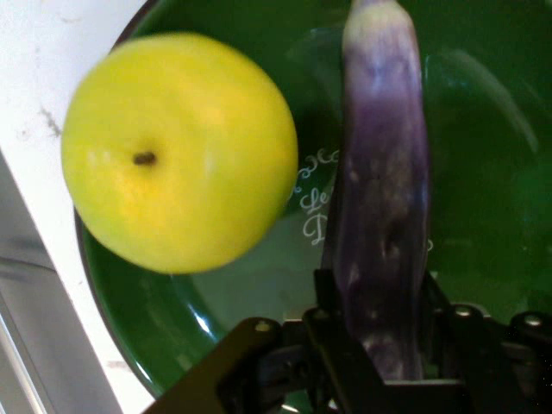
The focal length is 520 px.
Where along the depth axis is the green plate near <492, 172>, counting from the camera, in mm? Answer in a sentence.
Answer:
The camera sees the green plate near <492, 172> at a depth of 197 millimeters.
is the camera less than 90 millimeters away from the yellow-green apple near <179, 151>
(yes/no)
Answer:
no
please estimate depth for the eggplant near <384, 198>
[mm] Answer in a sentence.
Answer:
The eggplant near <384, 198> lies at roughly 157 millimeters from the camera.
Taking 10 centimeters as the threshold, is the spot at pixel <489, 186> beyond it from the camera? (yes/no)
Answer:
yes
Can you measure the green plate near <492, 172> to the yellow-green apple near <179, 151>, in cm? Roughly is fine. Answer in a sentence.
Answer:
Measured in 3D, the distance from the green plate near <492, 172> to the yellow-green apple near <179, 151> is 12 centimeters.
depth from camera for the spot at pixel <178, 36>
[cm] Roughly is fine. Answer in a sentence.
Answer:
The spot at pixel <178, 36> appears at a camera distance of 18 centimeters.
